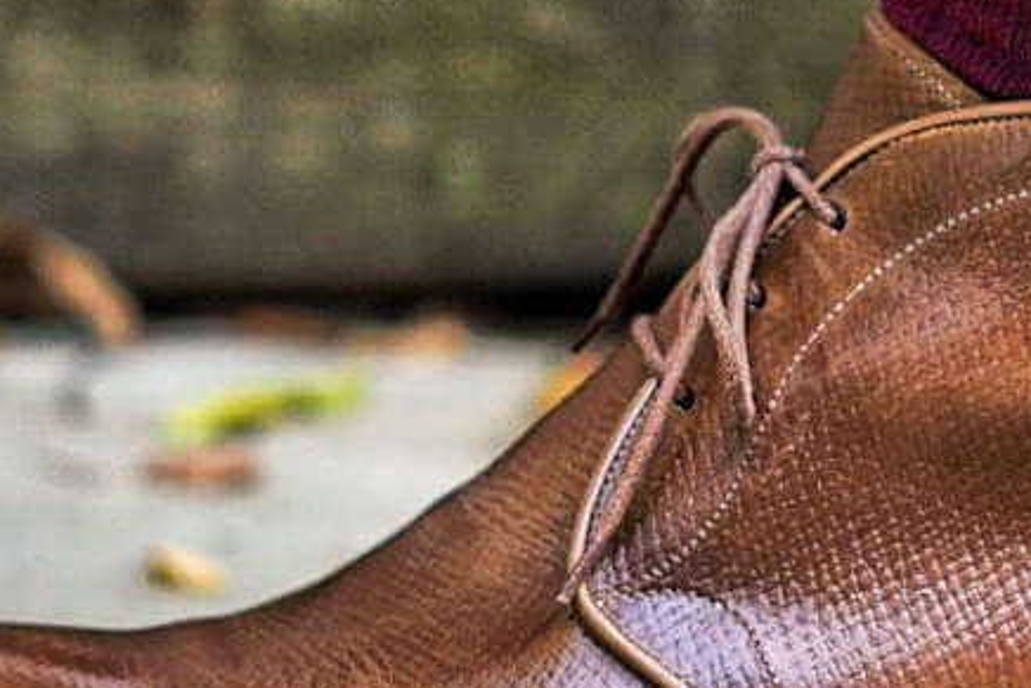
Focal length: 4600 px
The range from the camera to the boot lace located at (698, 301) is 0.69 m.
